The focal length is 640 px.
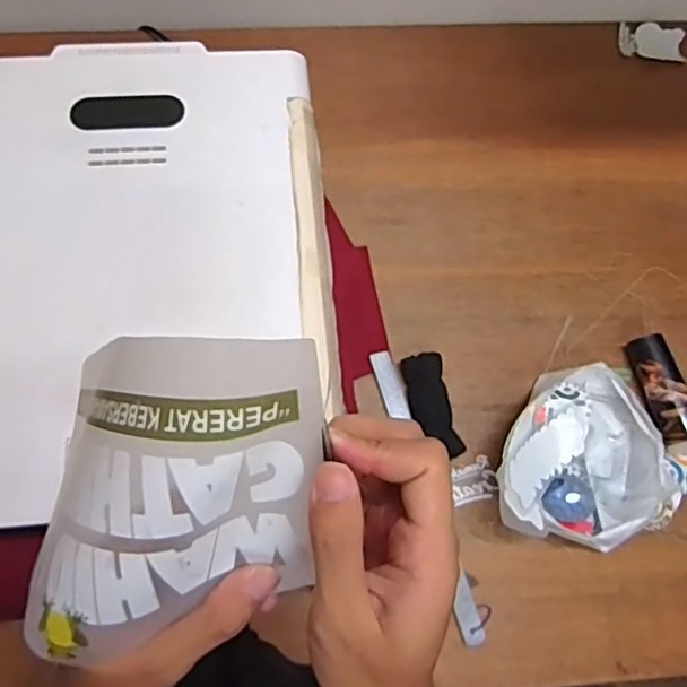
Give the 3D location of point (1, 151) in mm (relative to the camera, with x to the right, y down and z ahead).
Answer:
(-361, -202, 643)

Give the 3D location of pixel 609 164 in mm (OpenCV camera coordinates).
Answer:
(384, -262, 943)

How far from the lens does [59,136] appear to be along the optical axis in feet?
2.155

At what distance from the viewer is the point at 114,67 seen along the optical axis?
0.694 meters

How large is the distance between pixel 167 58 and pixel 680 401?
2.389 feet

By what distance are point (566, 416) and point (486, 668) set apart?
0.294 metres

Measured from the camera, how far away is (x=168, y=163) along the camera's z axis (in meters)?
0.675

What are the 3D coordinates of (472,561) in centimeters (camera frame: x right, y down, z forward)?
(14.4, 24.3, 76.5)

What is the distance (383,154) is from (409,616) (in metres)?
0.758

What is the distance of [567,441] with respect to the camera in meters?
0.792

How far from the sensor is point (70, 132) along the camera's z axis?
66.2 centimetres

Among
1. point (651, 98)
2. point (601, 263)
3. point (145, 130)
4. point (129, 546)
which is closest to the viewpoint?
point (129, 546)

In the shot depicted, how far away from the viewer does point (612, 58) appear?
3.294 ft

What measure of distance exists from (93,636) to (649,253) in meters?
0.860

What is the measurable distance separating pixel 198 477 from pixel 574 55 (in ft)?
3.273

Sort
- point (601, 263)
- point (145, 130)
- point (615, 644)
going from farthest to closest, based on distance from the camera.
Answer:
1. point (601, 263)
2. point (615, 644)
3. point (145, 130)

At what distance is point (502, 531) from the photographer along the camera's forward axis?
78.5 cm

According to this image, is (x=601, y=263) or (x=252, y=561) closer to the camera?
(x=252, y=561)

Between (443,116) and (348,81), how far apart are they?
0.495ft

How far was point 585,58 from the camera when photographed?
100.3 centimetres

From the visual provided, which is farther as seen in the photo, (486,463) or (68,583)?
(486,463)

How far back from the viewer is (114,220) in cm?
65.3

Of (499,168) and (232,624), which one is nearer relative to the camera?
(232,624)
